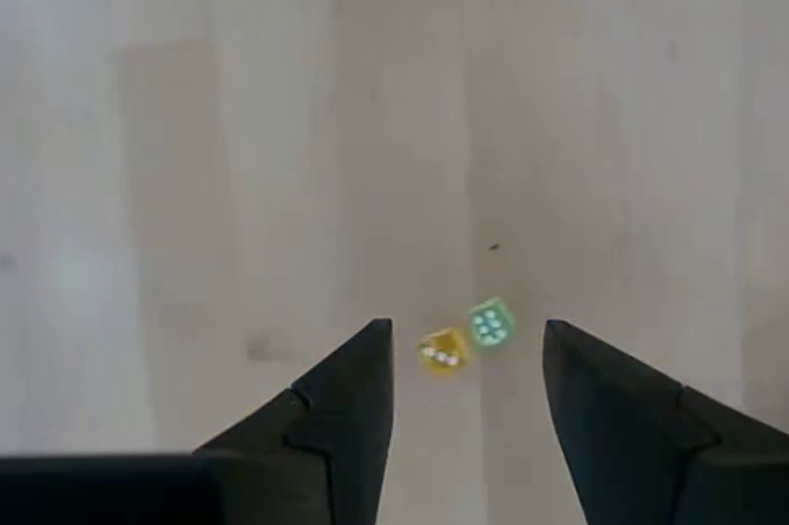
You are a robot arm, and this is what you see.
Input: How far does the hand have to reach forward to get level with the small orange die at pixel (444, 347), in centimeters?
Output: 8.5 cm.
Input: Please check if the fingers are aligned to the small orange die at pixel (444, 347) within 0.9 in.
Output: No.
